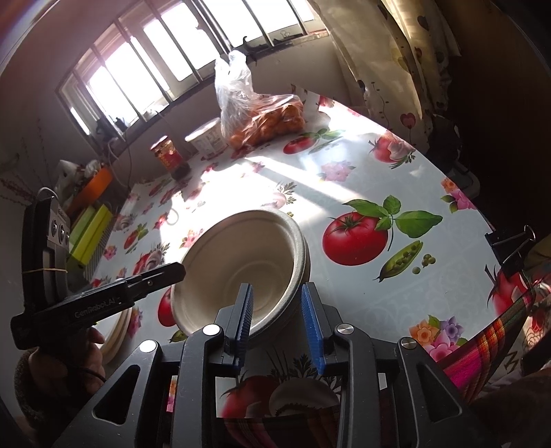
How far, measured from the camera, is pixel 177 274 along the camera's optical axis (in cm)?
17.2

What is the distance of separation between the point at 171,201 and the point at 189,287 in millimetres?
387

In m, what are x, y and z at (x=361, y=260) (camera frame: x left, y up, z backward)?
(-0.081, -0.024, -0.186)

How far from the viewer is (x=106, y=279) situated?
42.6 centimetres

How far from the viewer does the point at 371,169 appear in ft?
0.845

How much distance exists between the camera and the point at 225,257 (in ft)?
0.679

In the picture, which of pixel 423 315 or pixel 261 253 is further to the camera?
pixel 261 253

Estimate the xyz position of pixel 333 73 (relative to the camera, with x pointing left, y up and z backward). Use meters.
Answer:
(-0.214, 0.581, -0.585)

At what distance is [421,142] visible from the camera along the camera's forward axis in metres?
0.409

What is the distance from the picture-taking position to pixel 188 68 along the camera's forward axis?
589 millimetres

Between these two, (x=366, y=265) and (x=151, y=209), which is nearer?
(x=366, y=265)

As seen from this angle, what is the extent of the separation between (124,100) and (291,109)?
71.5 cm

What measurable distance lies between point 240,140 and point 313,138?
0.192 m

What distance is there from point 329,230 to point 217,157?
1.465ft

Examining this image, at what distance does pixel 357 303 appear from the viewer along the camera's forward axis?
0.162 meters

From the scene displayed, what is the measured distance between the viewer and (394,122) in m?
0.425

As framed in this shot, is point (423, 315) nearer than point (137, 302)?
Yes

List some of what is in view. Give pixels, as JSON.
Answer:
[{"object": "binder clip", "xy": [510, 244]}]
